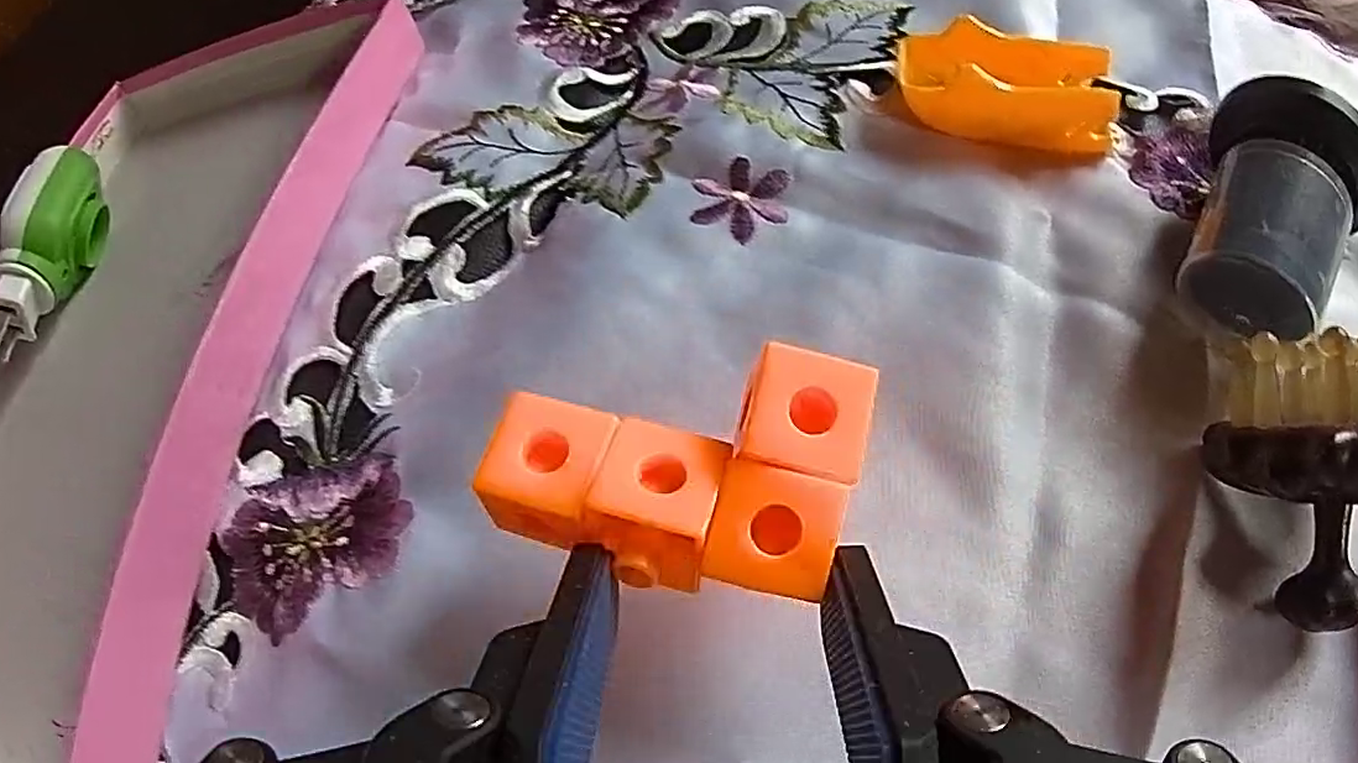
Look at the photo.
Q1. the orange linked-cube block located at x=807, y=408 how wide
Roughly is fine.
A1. 20 mm.

